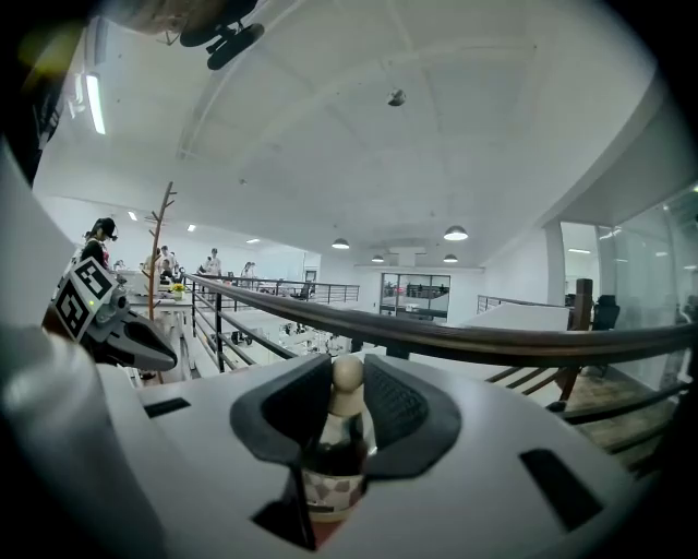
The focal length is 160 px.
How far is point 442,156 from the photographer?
2445 millimetres

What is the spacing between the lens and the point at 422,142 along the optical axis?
2.276 m

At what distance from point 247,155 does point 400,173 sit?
3.292 m

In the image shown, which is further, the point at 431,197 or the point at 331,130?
the point at 431,197

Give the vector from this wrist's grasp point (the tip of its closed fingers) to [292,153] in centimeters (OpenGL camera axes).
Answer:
(-116.1, 257.0, -269.2)

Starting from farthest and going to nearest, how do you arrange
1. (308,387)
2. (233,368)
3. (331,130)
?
(331,130) → (233,368) → (308,387)

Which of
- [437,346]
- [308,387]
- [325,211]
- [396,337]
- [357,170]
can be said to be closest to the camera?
[308,387]

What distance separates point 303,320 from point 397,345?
32.9 cm

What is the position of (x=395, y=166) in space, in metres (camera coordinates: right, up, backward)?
(0.933, 2.284, -2.976)

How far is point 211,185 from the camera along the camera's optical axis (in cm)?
298.9

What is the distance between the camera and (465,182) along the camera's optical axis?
9.385 ft

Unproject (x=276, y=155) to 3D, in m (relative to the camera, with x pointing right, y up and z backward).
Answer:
(-1.531, 2.522, -2.803)

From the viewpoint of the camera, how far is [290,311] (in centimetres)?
59.2

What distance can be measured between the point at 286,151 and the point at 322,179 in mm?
1075

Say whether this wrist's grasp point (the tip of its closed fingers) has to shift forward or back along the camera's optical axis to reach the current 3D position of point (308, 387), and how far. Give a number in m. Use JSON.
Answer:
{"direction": "back", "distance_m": 0.029}

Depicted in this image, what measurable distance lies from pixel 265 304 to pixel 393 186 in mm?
3929

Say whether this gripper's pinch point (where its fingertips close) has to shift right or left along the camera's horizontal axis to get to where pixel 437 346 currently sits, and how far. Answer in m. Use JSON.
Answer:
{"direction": "right", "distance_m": 0.209}

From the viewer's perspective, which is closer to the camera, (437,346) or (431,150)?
(437,346)

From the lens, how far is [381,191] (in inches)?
150.95

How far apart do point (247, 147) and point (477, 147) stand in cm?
430.3

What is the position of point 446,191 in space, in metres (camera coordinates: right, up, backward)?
(2.266, 2.006, -3.301)

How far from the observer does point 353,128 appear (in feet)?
7.408

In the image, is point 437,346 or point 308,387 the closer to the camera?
point 308,387

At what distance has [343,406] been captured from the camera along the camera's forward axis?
0.317 ft

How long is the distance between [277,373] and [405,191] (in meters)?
4.423

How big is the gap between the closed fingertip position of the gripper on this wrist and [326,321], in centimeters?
41.0

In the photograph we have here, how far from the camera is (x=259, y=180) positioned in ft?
11.120
